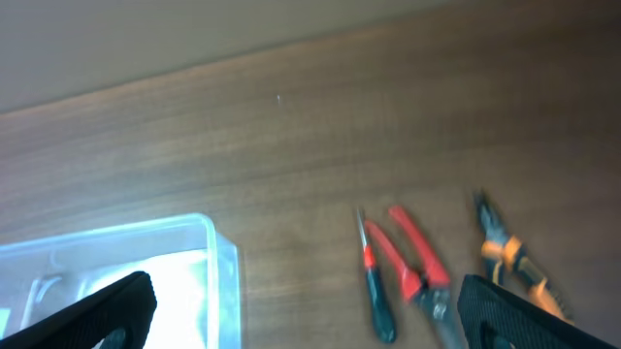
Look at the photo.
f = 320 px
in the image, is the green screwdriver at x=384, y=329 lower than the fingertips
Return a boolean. true
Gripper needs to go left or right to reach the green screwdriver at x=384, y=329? right
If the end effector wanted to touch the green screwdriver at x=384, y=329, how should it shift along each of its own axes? right 7.7 centimeters, down 20.5 centimeters and forward 15.2 centimeters
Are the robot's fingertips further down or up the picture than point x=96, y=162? down
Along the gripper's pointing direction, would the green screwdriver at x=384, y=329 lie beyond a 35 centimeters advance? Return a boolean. false
